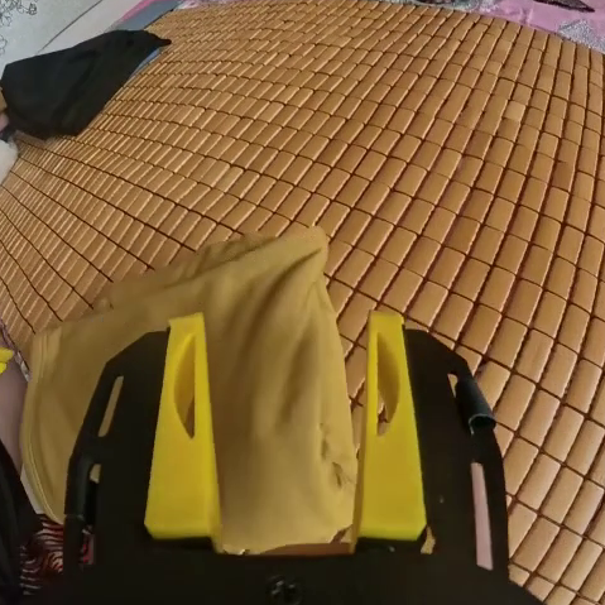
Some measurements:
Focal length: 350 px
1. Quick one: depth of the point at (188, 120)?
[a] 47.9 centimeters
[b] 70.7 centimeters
a
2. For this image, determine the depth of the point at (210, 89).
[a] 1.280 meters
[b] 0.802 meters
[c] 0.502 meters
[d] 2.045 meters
c
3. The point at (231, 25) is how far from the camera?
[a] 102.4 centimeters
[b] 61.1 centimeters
b
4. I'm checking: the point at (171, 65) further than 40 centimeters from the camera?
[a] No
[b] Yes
b
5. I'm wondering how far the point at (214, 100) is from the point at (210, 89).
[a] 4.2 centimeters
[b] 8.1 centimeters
a
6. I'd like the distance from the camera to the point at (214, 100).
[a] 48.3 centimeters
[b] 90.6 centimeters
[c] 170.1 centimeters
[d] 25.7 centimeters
a
